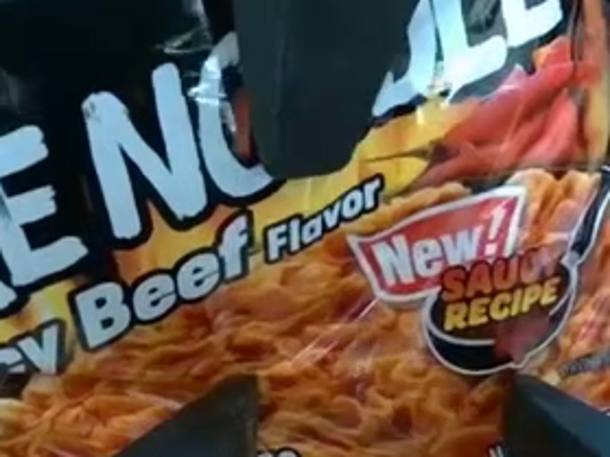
<question>dist the spot at column 99, row 355 to the spot at column 560, row 381, in metres?</question>
<answer>0.07 m</answer>
<question>distance the spot at column 232, row 57 and the spot at column 425, row 31
Use metres.</question>
<answer>0.02 m</answer>
<question>Given 0.07 m, is the spot at column 521, row 171 nearer the camera than that? Yes or no?</question>
<answer>no</answer>
<question>Next: depth of the spot at column 560, row 381 minus depth of the spot at column 425, row 31. Use metres.</question>
<answer>0.02 m</answer>
<question>I'm trying to tell which is farther from the camera, the spot at column 232, row 57 or the spot at column 499, row 442.</question>
<answer>the spot at column 499, row 442</answer>
